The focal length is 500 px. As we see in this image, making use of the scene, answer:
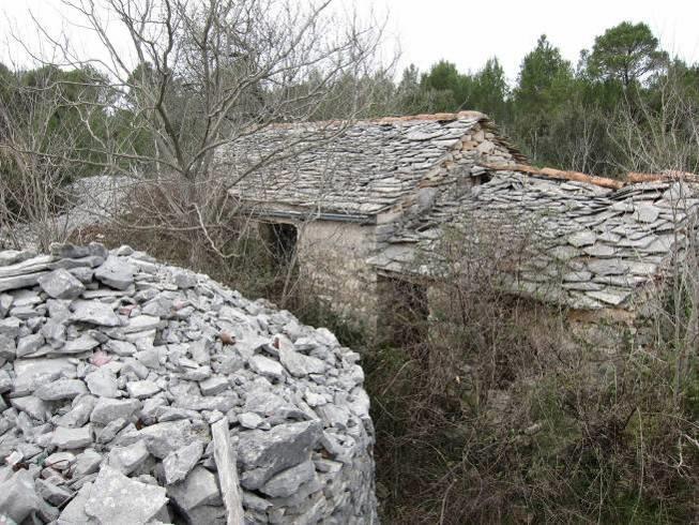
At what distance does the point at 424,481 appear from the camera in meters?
4.83

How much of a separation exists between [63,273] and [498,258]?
4.16 meters

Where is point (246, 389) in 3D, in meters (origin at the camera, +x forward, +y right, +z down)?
(3.15, -0.65, 0.81)

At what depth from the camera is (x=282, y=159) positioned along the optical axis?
693 centimetres

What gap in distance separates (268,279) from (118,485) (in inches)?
187

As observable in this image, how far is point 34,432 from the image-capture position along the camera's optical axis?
2.62 metres

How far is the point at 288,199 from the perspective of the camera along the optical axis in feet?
26.3

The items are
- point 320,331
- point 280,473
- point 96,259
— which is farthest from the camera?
point 320,331

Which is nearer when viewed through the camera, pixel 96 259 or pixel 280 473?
pixel 280 473

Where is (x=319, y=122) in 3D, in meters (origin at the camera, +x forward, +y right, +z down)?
(8.47, -0.51, -2.39)

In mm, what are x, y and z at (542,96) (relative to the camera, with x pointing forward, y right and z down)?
(16453, 6400, -5494)

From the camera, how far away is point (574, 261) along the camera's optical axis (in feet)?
18.2

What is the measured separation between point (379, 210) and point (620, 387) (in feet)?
12.4

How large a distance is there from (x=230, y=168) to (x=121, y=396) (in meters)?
5.45

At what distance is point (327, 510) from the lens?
2916 mm

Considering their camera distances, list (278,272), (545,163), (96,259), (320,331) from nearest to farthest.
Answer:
(96,259)
(320,331)
(278,272)
(545,163)

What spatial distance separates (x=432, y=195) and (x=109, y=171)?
518 cm

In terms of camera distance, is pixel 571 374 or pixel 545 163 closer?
pixel 571 374

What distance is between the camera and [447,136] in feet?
26.8

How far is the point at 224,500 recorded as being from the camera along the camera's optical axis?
7.89ft

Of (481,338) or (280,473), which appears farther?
(481,338)

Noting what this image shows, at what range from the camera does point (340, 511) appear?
3.07m

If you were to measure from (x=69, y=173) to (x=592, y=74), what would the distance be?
14.1 metres
